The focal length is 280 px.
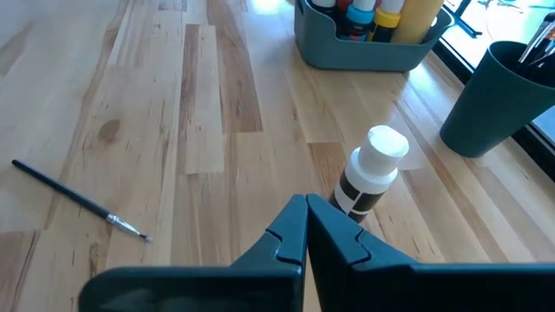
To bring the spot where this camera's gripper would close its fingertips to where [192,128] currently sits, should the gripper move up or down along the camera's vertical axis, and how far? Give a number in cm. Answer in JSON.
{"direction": "up", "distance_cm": 4.7}

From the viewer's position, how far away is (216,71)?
1.181 feet

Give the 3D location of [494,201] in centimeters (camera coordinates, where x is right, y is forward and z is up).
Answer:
(21.8, 28.7, -4.7)

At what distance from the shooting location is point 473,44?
8.225 ft

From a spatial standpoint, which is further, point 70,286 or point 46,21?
point 46,21

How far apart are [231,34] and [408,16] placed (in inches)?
9.74

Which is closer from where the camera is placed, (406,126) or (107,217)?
(107,217)

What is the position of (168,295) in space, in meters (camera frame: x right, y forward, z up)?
(-0.014, 0.035, -0.018)

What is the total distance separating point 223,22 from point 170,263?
373 mm

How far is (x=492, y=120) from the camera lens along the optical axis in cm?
27.9

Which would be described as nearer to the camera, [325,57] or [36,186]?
[36,186]

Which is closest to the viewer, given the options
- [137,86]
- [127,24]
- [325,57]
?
[137,86]

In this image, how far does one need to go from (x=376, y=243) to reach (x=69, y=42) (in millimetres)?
444

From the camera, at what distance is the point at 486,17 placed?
2.954 m

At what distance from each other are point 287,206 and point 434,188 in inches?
9.81

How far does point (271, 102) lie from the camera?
1.106ft

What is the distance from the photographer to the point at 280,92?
35.2 cm

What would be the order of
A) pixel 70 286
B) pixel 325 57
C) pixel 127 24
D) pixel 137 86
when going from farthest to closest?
pixel 127 24 → pixel 325 57 → pixel 137 86 → pixel 70 286

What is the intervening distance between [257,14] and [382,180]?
0.404 m

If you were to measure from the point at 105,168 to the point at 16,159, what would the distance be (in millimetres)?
74

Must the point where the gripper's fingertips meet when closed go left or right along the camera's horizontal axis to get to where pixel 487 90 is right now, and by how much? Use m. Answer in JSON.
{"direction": "right", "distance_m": 0.185}

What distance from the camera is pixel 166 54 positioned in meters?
0.369

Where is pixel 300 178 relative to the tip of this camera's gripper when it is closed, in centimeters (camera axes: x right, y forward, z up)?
(0.6, 16.3, -0.4)

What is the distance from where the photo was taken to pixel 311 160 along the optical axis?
28.9 cm

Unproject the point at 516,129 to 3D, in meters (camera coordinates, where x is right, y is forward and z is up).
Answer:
(0.238, 0.285, 0.027)

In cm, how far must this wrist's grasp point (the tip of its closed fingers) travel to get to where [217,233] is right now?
14.0

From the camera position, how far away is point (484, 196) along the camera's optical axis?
29.1cm
